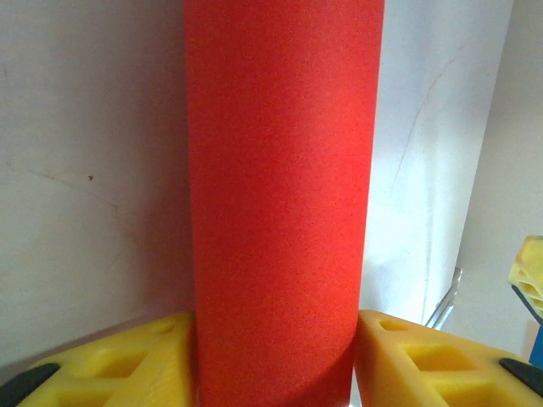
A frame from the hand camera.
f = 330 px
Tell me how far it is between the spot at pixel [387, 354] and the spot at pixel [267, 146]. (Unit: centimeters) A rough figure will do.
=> roughly 5 centimeters
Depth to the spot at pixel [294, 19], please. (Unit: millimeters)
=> I'd estimate 55 millimeters.
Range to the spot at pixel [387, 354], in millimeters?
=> Maybe 66 millimeters.
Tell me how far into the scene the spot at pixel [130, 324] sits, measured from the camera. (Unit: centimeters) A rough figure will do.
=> Looks like 10 centimeters.
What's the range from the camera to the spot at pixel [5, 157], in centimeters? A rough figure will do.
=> Depth: 7 centimeters.
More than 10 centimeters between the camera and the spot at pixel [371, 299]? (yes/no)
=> Yes
